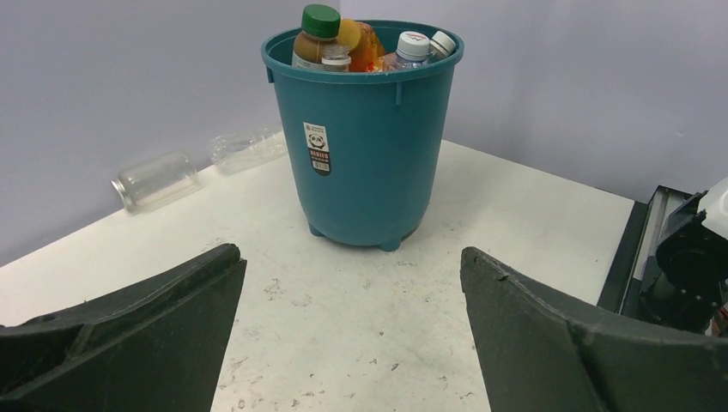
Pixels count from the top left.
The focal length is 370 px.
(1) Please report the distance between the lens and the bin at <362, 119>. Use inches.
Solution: 15.2 in
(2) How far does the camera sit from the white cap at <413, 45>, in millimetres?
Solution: 372 mm
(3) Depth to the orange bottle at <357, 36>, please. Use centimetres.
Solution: 39.9 cm
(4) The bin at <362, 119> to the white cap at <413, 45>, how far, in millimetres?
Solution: 89 mm
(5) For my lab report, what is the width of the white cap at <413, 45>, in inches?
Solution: 1.3 in
